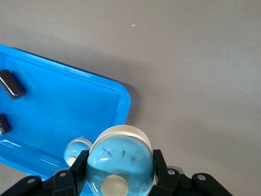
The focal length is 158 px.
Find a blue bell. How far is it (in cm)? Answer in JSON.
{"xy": [121, 165], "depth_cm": 11.3}
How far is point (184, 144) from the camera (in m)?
0.306
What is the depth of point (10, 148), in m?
0.381
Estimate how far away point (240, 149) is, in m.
0.289
